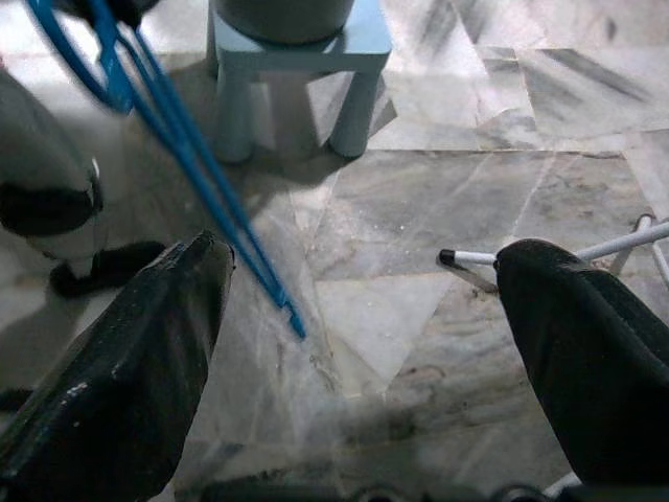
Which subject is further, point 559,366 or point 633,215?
point 633,215

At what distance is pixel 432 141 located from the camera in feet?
3.371

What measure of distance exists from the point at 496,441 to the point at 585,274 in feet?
2.811

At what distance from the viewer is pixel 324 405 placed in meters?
0.764

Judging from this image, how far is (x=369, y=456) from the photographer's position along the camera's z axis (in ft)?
2.455

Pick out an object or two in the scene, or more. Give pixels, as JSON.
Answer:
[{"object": "hanger", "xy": [198, 177]}]

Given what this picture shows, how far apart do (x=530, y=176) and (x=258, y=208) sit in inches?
26.45

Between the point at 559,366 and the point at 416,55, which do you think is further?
the point at 416,55

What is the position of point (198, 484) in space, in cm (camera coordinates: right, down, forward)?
(-21.8, 38.4, 68.1)

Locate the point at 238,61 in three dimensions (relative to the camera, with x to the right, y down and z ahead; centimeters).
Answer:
(-15.3, -29.8, 68.5)

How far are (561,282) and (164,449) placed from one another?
74mm

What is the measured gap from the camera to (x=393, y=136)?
1010 mm

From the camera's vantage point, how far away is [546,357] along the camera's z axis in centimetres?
8.3

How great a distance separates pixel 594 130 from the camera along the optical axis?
1155mm

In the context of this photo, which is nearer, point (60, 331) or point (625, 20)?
point (60, 331)

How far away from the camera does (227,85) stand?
73.8 cm

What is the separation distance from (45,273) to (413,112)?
2.805 ft

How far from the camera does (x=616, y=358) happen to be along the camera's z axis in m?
0.063
